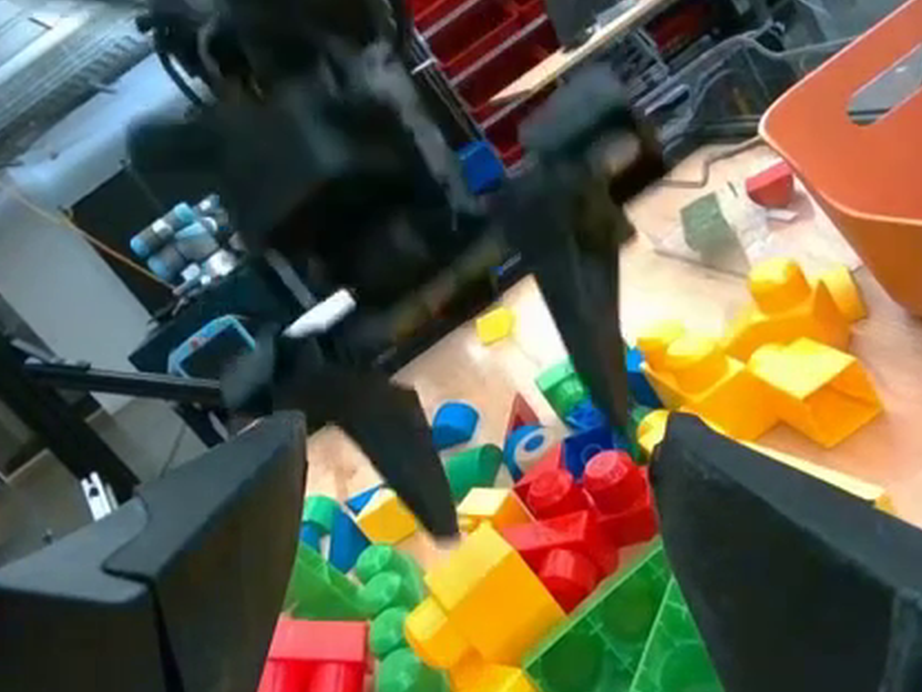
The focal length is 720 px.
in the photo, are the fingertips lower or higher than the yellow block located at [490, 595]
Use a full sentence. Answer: The fingertips are higher in the photo.
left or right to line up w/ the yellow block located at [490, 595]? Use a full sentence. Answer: The yellow block located at [490, 595] lies to the gripper's right.
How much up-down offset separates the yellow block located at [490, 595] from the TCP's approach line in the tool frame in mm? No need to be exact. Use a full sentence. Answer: In the wrist view, the vertical jog that puts the tool tip in line with the yellow block located at [490, 595] is 153 millimetres down.
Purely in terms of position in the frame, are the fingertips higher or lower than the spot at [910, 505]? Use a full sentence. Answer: In the frame, the fingertips appear higher than the spot at [910, 505].
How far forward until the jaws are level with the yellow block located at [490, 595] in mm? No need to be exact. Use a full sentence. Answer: Ignoring sideways offset, the yellow block located at [490, 595] is ahead of the fingertips along the approach axis by 136 millimetres.
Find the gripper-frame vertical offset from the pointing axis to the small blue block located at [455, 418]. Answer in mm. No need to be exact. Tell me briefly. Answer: The gripper should go 213 millimetres down.
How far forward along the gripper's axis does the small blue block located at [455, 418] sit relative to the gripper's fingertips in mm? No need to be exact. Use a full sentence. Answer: The forward offset of the small blue block located at [455, 418] from the gripper's fingertips along the gripper's axis is 394 millimetres.
